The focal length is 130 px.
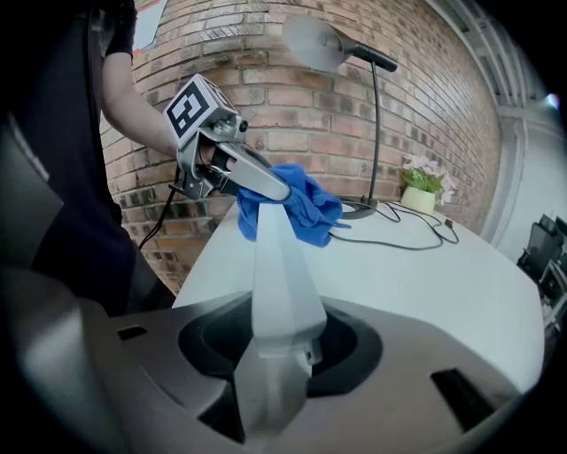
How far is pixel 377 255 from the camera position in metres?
0.161

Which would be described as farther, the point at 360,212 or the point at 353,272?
the point at 360,212

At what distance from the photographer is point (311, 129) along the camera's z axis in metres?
0.312

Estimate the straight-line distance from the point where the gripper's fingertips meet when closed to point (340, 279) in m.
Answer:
0.073

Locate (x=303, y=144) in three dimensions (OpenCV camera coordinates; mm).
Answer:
(56, -217, 329)

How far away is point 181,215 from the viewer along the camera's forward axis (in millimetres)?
368

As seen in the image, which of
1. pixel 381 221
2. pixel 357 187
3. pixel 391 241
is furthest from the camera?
pixel 357 187

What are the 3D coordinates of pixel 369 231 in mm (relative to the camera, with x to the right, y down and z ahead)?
(161, 13, 221)

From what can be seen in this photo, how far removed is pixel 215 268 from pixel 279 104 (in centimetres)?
39.0

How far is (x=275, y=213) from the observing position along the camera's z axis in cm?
13.8

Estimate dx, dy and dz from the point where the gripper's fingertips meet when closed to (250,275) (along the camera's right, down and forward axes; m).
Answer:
(-0.027, 0.000, 0.026)

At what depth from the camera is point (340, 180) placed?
1.261ft

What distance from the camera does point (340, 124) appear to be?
0.309 m

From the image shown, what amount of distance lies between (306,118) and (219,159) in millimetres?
293

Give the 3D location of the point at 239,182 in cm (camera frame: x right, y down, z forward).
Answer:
(-5.1, -5.0, 15.0)

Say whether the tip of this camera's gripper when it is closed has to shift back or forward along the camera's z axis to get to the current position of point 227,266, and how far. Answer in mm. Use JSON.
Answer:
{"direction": "forward", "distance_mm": 38}

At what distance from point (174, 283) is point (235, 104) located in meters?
0.737

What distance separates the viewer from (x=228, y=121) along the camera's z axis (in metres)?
0.146

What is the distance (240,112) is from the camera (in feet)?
0.890

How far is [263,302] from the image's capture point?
77mm

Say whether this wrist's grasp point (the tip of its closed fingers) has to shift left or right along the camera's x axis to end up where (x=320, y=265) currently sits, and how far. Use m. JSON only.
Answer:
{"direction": "right", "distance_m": 0.051}

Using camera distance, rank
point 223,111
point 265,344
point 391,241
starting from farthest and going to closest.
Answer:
point 391,241 → point 223,111 → point 265,344

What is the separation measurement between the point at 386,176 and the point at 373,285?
1.502 ft

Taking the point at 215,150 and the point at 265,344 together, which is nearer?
the point at 265,344

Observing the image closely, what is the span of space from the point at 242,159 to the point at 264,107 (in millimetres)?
265

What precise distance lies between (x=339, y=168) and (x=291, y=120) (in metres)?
0.197

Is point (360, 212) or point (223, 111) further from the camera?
point (360, 212)
